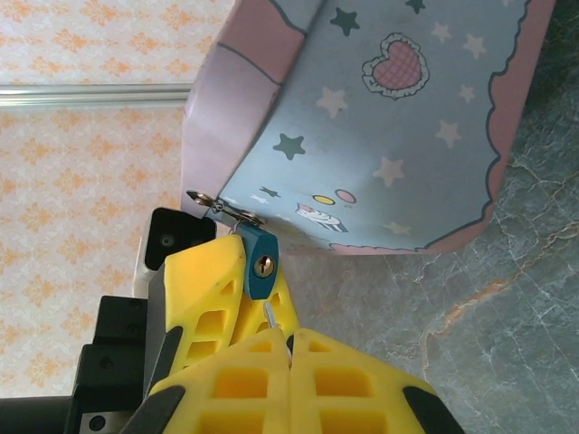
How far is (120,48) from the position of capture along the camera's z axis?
26.51 inches

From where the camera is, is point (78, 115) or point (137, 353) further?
point (78, 115)

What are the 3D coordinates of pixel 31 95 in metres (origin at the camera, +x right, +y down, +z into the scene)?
(-0.541, -0.245, 0.723)

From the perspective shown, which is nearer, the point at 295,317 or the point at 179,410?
the point at 179,410

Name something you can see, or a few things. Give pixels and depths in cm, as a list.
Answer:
- thin silver key [271,316]: 13.7 cm
- small teal padlock [258,265]: 13.0 cm

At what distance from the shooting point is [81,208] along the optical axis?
0.719 meters

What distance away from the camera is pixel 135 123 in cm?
79.2

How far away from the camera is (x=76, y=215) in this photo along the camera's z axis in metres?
0.713

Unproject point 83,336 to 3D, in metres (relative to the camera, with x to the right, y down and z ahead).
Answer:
(-0.397, 0.233, 0.664)

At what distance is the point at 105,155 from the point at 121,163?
0.037 meters

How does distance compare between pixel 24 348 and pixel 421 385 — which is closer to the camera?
pixel 421 385

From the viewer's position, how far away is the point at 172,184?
2.561 ft

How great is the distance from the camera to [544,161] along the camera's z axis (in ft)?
0.438

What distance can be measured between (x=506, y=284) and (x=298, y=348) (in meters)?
0.122

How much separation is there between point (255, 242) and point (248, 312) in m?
0.028

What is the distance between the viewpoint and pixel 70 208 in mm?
712

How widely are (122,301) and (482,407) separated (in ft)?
0.626

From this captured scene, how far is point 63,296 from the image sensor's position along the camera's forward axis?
2.202ft
